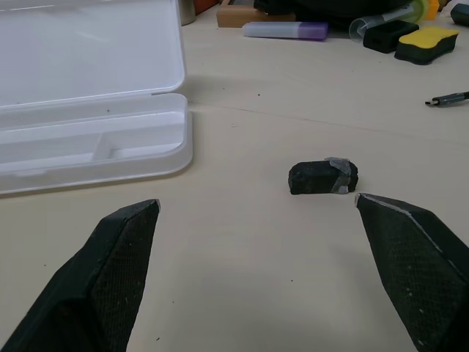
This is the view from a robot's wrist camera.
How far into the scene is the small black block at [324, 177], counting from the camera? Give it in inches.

6.8in

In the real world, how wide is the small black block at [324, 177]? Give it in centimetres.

2.0cm

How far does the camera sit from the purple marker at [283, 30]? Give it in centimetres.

38.8cm

